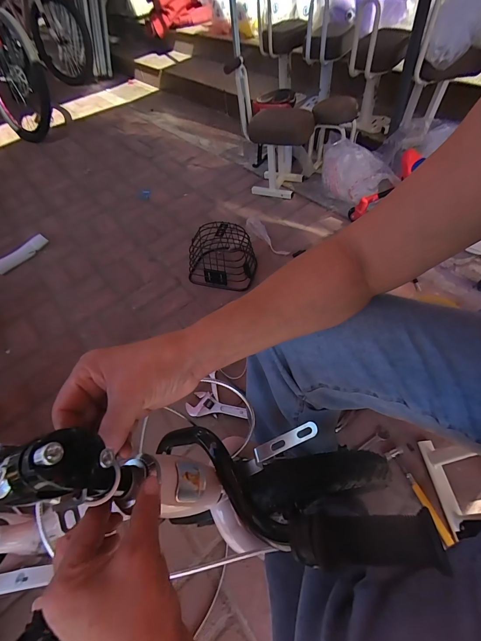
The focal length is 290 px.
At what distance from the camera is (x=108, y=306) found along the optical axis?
1.014m

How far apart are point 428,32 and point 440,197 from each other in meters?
1.138

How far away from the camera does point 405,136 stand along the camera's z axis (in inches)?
45.01

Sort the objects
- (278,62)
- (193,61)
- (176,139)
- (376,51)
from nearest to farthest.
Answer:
(376,51) → (278,62) → (176,139) → (193,61)

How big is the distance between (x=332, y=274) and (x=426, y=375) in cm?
17.7

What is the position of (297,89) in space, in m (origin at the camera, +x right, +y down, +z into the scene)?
(0.269, -1.089, 1.364)

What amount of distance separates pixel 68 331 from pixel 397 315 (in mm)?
998

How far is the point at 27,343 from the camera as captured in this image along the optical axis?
38.74 inches

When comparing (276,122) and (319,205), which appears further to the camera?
(319,205)

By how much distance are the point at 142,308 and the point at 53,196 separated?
89.1cm

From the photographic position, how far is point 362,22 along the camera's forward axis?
1.052 m

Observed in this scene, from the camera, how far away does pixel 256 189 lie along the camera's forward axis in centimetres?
132.2

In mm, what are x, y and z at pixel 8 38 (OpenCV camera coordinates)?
(-1255, -1525, 1564)

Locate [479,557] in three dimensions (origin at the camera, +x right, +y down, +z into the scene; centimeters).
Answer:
(22.7, 22.4, 27.4)

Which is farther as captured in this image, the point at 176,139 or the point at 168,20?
the point at 168,20

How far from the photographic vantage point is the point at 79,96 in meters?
2.103

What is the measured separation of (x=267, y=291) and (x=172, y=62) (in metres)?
2.530

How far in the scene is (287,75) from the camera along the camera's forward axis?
142.7cm

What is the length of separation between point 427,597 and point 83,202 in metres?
1.665

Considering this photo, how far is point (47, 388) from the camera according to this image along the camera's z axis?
0.887 meters

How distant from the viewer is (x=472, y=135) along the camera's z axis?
21.3 centimetres

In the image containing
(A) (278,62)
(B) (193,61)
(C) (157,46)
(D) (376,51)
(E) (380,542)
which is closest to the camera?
(E) (380,542)

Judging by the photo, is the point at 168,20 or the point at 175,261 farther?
the point at 168,20
